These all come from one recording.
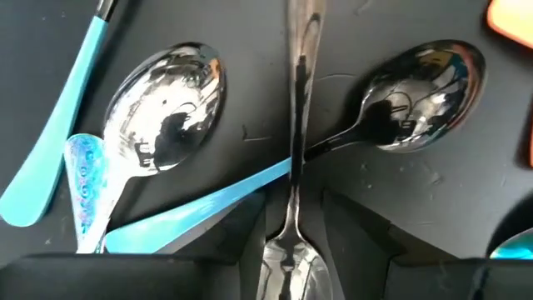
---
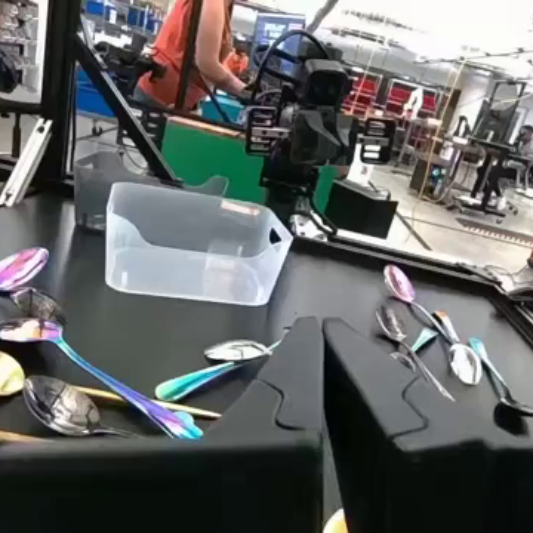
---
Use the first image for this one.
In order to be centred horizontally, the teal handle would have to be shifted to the right.
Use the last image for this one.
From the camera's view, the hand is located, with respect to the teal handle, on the right.
